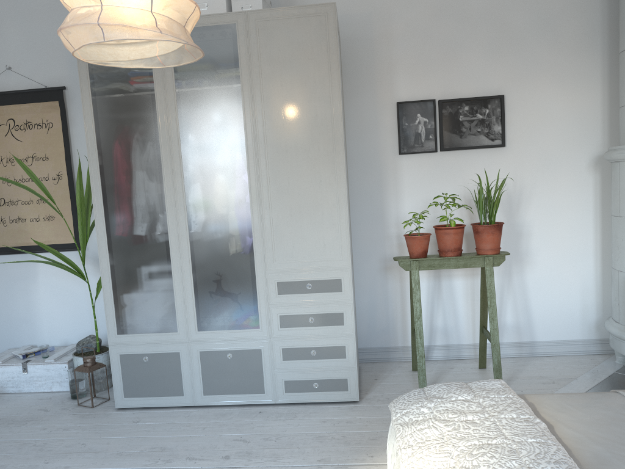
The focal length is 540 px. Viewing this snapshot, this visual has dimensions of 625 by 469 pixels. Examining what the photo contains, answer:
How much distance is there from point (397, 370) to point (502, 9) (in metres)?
2.41

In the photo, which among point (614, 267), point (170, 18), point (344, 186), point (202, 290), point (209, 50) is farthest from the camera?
point (209, 50)

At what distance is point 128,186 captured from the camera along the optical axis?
5.79 meters

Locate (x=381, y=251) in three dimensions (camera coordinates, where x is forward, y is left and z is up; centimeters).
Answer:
(369, -47, -5)

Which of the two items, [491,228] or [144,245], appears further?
[144,245]

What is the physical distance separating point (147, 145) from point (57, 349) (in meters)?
2.71

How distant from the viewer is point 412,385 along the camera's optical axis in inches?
129

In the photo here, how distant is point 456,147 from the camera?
3556 mm

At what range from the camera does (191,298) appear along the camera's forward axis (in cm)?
307

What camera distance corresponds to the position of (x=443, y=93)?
11.6 ft

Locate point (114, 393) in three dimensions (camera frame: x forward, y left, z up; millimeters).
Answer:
(3175, 1162, -874)

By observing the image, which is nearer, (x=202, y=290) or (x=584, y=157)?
(x=584, y=157)

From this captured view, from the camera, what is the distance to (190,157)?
5602 millimetres

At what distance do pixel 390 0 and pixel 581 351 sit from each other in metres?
2.63

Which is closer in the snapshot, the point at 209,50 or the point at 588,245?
the point at 588,245

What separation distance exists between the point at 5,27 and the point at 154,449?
3032 millimetres

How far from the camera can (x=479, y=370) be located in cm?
345

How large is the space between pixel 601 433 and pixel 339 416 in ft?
5.46

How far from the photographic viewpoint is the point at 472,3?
11.3ft

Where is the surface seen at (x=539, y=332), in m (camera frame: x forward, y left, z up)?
(3.67, -1.54, -0.60)

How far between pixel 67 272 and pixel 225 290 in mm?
2138

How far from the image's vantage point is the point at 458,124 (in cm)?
354

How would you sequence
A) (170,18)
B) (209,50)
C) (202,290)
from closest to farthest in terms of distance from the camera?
(170,18), (202,290), (209,50)
